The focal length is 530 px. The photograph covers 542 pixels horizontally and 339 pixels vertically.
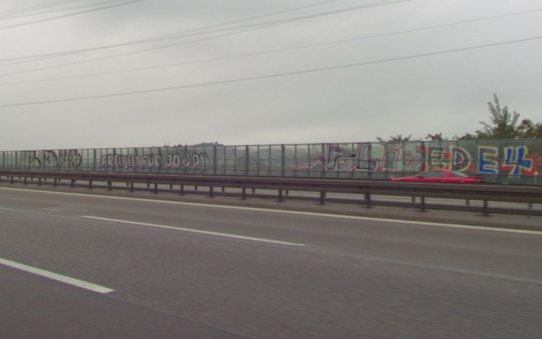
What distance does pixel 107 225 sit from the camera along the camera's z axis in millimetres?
10482

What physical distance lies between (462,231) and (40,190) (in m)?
17.1

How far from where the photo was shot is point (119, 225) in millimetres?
10560

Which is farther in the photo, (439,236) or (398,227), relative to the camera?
(398,227)

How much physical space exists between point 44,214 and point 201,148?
31.9 m

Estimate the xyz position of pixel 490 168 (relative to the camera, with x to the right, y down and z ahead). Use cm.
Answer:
(1208, -6, 3108)

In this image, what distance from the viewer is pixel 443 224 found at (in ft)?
36.1

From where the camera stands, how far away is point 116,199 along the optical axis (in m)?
16.9

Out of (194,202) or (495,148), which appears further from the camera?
(495,148)

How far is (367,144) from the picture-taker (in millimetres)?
35295

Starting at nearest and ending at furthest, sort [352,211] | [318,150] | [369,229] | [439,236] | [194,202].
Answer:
[439,236] < [369,229] < [352,211] < [194,202] < [318,150]

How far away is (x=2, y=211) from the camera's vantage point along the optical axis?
13.4m

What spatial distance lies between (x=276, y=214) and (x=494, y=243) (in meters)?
5.35

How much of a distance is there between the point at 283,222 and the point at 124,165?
1659 inches

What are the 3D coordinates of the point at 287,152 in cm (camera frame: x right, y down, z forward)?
(109, -121, 3919)

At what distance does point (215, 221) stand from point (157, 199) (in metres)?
5.92

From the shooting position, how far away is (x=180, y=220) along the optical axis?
11.4 meters

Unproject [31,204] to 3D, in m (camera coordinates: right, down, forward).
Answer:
(-7.16, 1.04, 15.14)

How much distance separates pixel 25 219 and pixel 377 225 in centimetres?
767

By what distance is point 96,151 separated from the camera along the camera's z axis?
53256 mm

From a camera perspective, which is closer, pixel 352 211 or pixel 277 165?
pixel 352 211

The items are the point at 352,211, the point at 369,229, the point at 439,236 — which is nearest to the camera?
the point at 439,236

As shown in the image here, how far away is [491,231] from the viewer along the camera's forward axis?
10058mm
